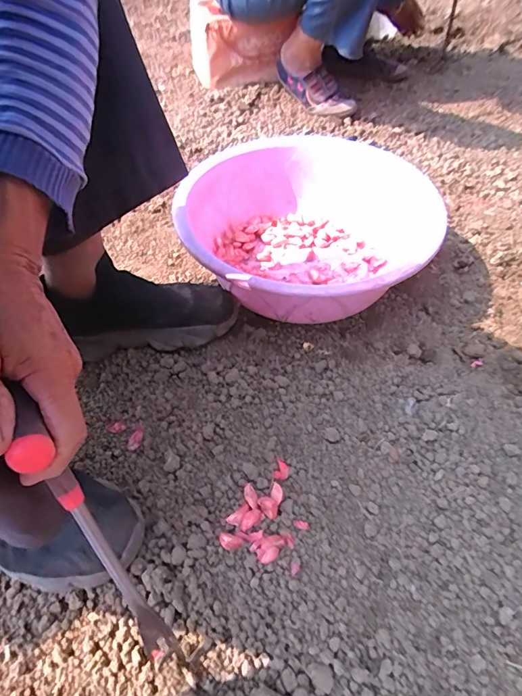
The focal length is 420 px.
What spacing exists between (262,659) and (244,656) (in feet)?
0.053

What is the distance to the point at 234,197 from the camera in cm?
72.1

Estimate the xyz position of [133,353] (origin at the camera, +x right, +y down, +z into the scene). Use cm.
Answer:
(-17.3, 0.8, 57.5)

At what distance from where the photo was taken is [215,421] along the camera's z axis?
0.521 metres

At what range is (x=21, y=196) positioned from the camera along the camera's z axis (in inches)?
10.42

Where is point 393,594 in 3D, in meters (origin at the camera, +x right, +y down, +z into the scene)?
(0.127, 0.236, 0.405)

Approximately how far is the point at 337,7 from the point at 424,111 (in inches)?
14.57

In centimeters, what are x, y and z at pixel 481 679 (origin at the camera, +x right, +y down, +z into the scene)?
(18.8, 28.4, 36.2)

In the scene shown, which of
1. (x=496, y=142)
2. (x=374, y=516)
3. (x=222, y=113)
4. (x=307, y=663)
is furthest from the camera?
(x=222, y=113)

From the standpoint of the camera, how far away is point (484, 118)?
3.373ft

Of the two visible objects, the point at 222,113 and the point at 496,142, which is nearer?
the point at 496,142

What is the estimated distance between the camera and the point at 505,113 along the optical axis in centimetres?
102.7

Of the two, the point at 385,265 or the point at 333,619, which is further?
the point at 385,265

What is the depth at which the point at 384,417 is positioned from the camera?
521 mm

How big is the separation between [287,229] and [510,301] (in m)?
0.371

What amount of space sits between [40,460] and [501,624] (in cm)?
42.3

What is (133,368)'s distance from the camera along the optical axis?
56.7cm

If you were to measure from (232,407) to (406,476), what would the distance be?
0.220m

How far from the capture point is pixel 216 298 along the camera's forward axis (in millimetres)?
581

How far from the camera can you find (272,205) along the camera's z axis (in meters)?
0.753

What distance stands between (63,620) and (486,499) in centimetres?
44.2

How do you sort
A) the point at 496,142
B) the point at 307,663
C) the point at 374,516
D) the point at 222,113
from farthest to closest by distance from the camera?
the point at 222,113, the point at 496,142, the point at 374,516, the point at 307,663

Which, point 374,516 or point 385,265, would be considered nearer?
point 374,516
